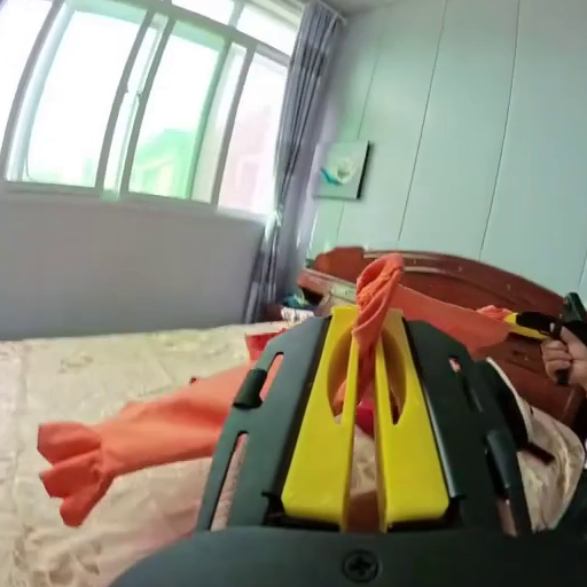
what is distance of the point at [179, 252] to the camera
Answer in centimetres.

263 cm.

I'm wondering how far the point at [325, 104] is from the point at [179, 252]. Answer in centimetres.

198 cm.

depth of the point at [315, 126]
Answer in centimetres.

294 cm.

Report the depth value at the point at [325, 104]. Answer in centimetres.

292 cm.

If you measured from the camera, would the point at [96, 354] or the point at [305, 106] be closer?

The point at [96, 354].

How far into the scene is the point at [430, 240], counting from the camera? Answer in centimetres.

209 cm.

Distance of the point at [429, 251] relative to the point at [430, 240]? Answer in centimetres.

10 cm.

